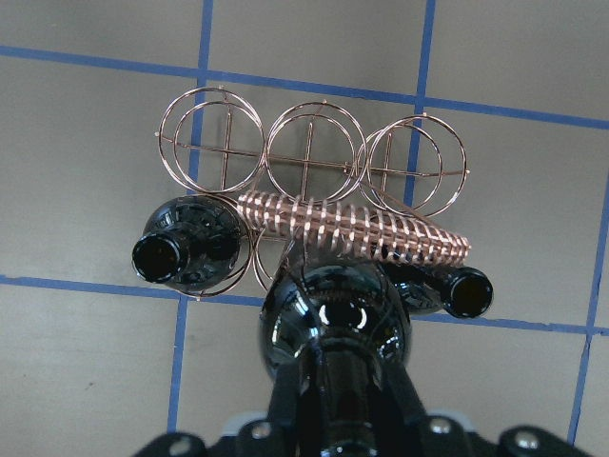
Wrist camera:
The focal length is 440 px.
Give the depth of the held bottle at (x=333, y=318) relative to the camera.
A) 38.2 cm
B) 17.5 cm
B)
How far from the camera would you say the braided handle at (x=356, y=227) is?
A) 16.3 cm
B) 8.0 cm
A)
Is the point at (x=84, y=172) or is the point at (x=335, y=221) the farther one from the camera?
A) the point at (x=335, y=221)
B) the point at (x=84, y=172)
B)
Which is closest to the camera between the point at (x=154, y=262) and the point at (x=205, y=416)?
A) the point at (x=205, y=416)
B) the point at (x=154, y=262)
B)
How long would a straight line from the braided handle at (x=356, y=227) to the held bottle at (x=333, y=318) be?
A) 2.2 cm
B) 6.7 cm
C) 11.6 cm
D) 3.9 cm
D)
